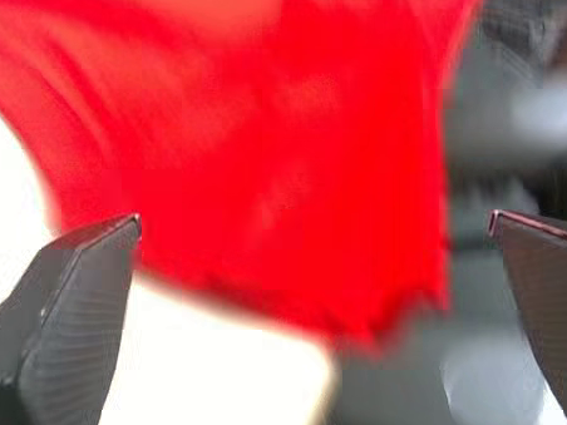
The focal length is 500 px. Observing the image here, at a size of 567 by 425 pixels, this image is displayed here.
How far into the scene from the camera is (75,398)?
68mm

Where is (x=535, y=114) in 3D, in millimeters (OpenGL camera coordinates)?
(184, 72, -364)

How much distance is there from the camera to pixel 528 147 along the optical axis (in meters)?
0.361

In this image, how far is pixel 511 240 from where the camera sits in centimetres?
9.8

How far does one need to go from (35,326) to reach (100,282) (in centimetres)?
2.0

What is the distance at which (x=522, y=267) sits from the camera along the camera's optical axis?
9.4cm

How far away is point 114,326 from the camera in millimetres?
87

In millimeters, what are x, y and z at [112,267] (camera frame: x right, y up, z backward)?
(-30, -10, -86)

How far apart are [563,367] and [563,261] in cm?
1.7

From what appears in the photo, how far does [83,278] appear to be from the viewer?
2.85 inches

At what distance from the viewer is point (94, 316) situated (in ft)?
0.251

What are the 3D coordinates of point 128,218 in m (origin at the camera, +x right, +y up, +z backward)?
(-0.032, -0.001, -0.102)

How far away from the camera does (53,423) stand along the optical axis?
0.062 meters

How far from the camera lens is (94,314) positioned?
0.077 metres
